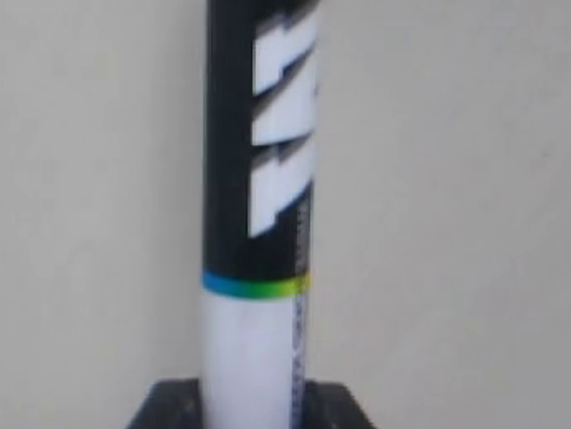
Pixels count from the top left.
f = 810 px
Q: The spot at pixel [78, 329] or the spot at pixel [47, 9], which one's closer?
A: The spot at pixel [47, 9].
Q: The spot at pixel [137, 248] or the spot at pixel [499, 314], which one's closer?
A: The spot at pixel [499, 314].
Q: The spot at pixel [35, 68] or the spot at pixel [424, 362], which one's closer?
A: The spot at pixel [424, 362].
